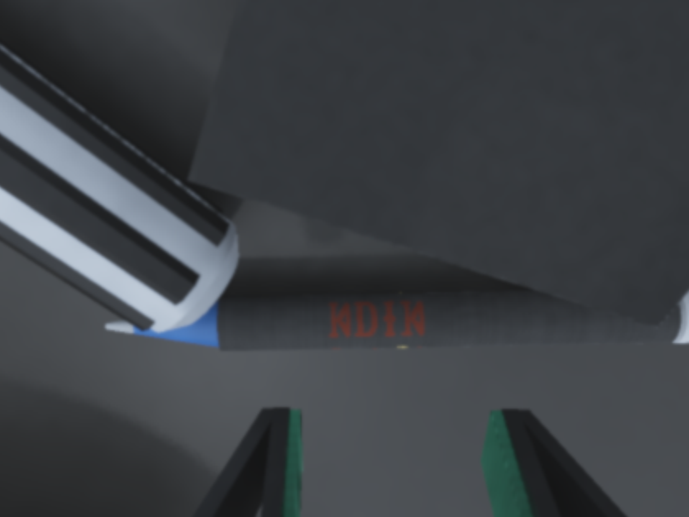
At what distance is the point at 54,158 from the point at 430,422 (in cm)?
9.2

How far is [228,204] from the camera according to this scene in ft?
0.348

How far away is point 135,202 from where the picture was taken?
0.086 meters

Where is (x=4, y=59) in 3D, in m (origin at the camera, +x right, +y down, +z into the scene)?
(-0.043, -0.025, 0.079)

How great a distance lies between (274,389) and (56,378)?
0.044m

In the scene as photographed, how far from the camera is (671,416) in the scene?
0.454 ft

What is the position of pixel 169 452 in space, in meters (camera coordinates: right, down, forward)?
(-0.039, 0.043, 0.141)

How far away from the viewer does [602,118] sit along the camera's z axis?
6.2 centimetres

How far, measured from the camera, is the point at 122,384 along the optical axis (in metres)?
0.129

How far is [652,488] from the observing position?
152 millimetres

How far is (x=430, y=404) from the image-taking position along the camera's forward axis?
13.5 centimetres

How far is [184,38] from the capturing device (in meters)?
0.091

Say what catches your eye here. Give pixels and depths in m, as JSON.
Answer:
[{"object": "screwdriver", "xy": [2, 141], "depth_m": 0.077}]
